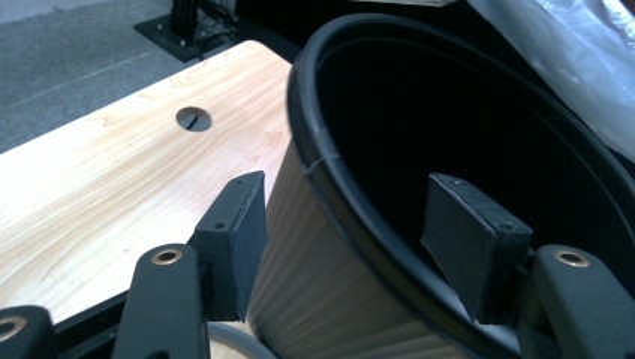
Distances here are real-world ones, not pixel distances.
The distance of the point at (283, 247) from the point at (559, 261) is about 17 centimetres.
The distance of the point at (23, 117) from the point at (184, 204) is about 107 centimetres.
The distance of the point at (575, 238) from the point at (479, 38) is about 18 centimetres.
